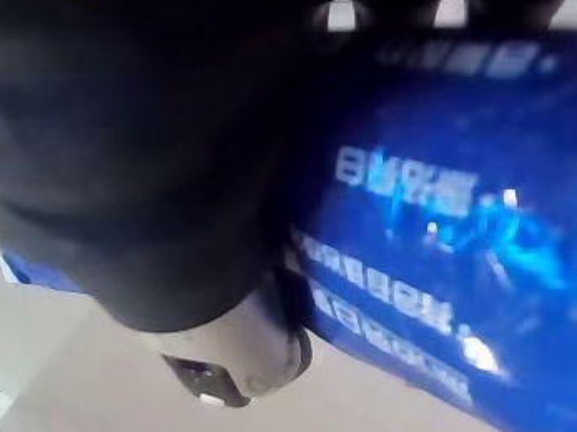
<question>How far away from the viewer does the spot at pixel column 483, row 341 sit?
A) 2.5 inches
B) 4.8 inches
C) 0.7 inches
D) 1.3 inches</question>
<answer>A)</answer>
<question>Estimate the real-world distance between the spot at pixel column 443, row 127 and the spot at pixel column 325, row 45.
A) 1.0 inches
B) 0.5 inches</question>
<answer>A)</answer>
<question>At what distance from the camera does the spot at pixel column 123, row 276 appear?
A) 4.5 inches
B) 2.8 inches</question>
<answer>B)</answer>
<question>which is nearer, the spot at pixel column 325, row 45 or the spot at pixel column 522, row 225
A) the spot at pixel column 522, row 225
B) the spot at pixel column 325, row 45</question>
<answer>A)</answer>
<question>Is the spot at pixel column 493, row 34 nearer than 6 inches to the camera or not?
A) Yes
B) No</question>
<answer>A)</answer>
